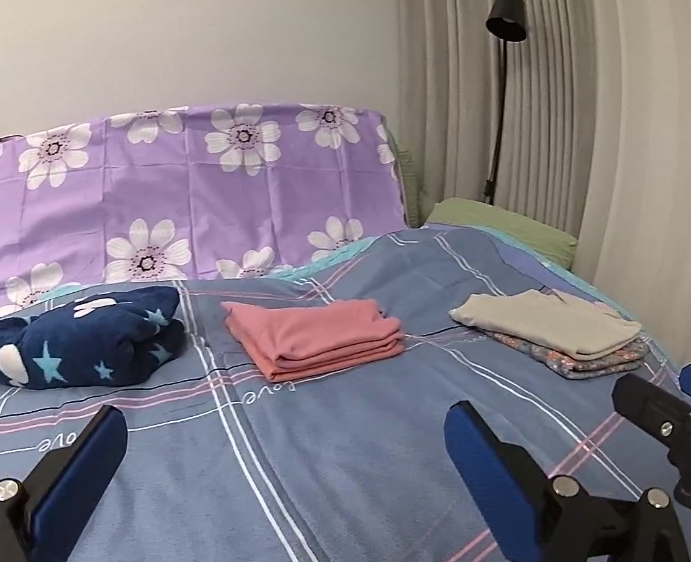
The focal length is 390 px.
[request] Checking: how far is pixel <95, 452> from my camera right now in millimeters? Roughly is fine. Leave out the unit.
[reply] 73
[request] What distance is pixel <336, 326> from the camera at in millimeters? Roughly is fine. Leave out the unit.
[reply] 526
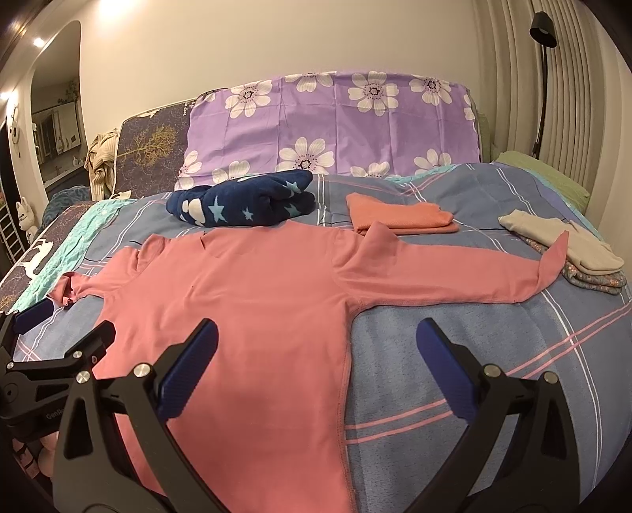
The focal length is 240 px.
[request] Checking: how far is pixel <346, 312> from my camera right now in millimeters? Roughly is fine. Leave out the unit.
[reply] 262
[request] What distance is pixel <285, 243> from the camera at in millimeters? Roughly is fine. Leave out the unit.
[reply] 388
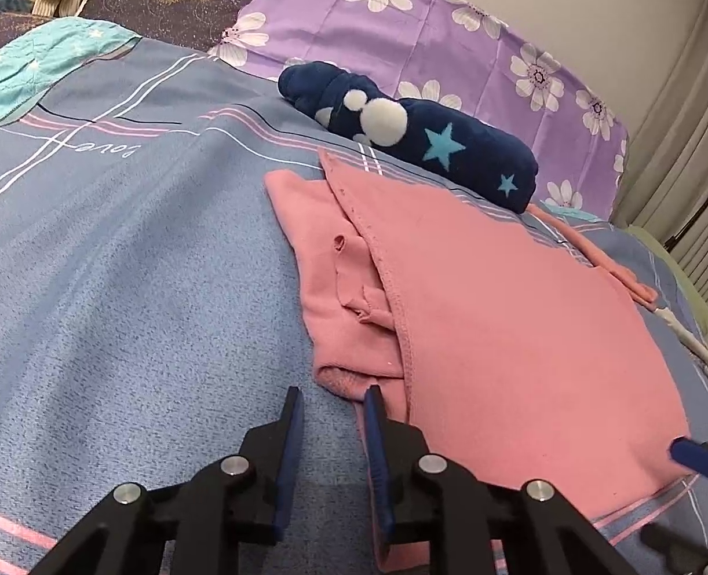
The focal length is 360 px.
[request] Checking: how far is pixel <308, 565> from my camera right now in millimeters? Roughly is fine. Leave out the unit.
[reply] 81
[request] What distance is pixel <254, 345> from the camera at in millimeters? Roughly is fine. Leave out the unit.
[reply] 135
